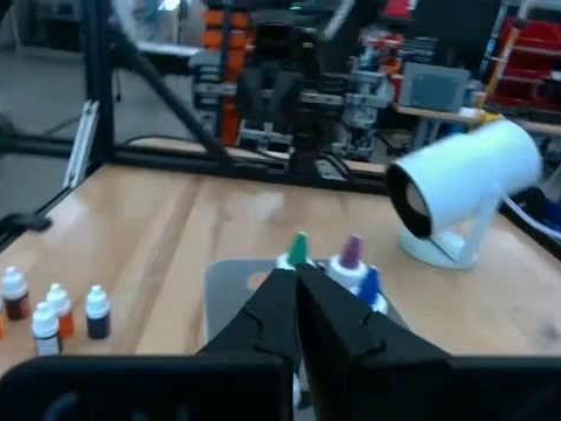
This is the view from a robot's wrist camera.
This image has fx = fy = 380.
The picture puts the point at [551, 85] at a depth of 3.64 m.
The depth of the point at [402, 185] is 0.51 m.
Between the point at [85, 186] and the point at [345, 137], the greater distance from the camera belongs to the point at [345, 137].
By my estimate, the point at [556, 130] is 2.24 m from the camera.
